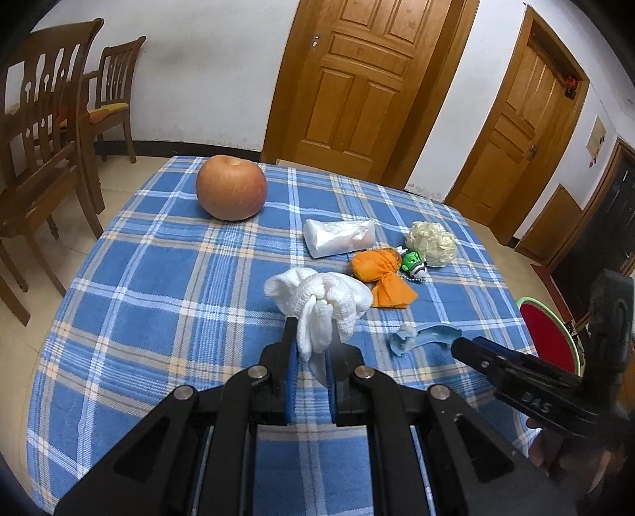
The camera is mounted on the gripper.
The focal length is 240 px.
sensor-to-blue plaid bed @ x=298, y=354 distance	not in this picture
white cloth (x, y)	x=317, y=301
